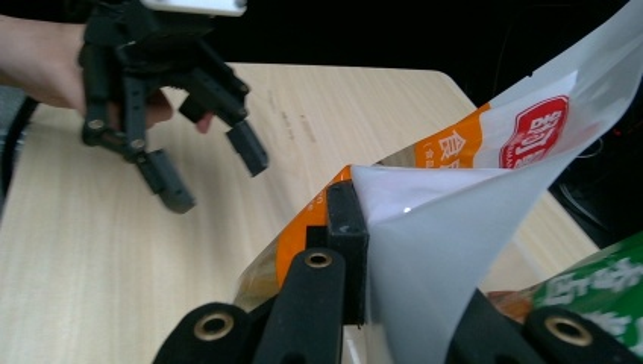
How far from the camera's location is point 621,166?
140.1 cm

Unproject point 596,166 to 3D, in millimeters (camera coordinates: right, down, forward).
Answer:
(1266, -72, 1502)

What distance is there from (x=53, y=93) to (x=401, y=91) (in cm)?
44.4

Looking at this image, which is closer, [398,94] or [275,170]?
[275,170]

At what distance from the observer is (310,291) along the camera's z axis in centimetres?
6.1

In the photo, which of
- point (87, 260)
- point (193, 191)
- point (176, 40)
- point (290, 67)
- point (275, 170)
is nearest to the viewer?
point (176, 40)

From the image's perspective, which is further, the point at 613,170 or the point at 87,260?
the point at 613,170

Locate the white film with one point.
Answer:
(455, 251)

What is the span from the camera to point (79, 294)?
242 mm

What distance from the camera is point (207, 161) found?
1.147ft

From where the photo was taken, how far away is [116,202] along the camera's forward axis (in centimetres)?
29.5

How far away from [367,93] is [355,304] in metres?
0.459

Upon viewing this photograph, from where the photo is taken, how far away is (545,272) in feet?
1.181

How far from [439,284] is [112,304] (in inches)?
10.36

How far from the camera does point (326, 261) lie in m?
0.070

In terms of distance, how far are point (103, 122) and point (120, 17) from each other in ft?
0.216

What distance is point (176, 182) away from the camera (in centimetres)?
19.6

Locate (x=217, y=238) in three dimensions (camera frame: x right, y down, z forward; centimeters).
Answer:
(-9.3, 5.1, 29.7)
